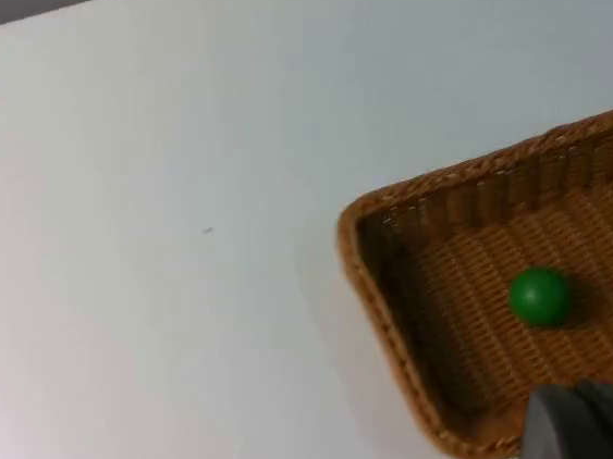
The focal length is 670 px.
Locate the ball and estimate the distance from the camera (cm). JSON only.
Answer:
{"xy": [540, 296], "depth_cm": 46.7}

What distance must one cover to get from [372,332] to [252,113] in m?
0.221

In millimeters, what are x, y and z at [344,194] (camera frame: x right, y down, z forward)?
(31, -29, 548)

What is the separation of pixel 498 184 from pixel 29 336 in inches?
14.43

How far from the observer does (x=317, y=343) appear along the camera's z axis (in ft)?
1.621

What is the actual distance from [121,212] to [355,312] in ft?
0.674

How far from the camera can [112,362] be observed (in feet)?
1.618

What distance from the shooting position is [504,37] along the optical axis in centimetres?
61.6

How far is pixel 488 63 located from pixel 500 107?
0.048 meters

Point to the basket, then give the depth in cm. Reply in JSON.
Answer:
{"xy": [407, 326], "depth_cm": 48.7}

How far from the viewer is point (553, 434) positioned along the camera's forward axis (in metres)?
0.103

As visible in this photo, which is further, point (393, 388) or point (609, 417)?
point (393, 388)

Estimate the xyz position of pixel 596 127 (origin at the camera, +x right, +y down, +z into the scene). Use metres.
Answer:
(0.215, -0.076, 0.496)

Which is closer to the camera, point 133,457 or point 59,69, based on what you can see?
point 133,457

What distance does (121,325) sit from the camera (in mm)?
504

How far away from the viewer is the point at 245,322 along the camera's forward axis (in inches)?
19.81

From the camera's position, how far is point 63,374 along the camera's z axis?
0.491m

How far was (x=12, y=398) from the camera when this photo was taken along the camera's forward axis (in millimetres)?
484
